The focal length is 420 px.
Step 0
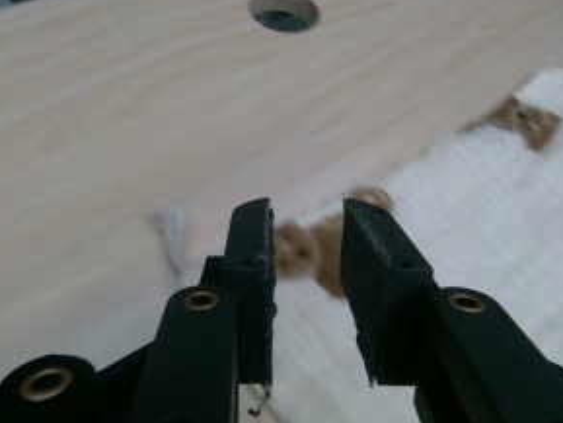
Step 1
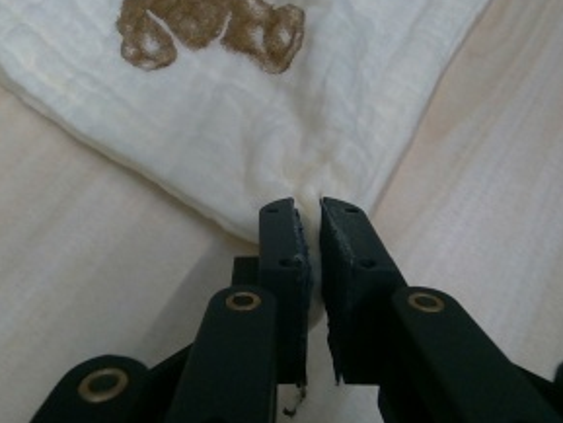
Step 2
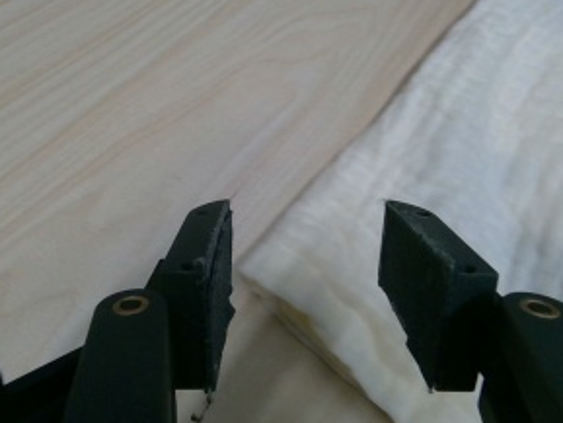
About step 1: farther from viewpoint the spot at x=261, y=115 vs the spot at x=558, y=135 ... The spot at x=558, y=135
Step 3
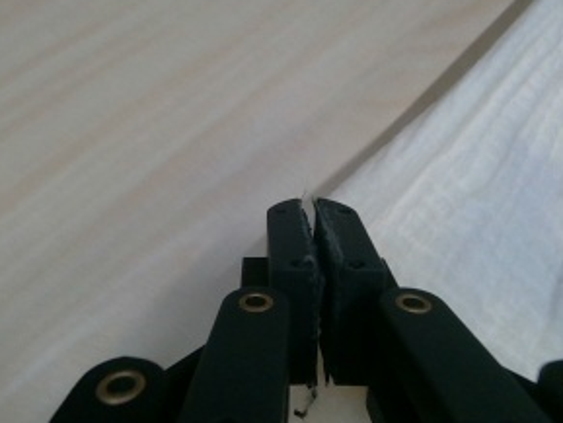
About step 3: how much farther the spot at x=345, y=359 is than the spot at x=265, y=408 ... 3.1 cm
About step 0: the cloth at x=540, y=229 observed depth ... 22.5 cm
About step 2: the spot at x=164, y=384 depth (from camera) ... 5.2 cm
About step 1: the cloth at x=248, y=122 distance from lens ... 11.3 cm
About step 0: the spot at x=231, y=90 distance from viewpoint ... 24.3 cm
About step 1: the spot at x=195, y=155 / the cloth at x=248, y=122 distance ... 1.7 cm
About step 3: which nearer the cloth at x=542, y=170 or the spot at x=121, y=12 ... The cloth at x=542, y=170
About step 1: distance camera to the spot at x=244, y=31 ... 12.6 cm
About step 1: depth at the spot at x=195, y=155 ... 10.7 cm
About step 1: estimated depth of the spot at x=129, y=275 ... 11.4 cm
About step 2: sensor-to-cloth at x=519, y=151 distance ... 17.4 cm
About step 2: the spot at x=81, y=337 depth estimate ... 13.1 cm
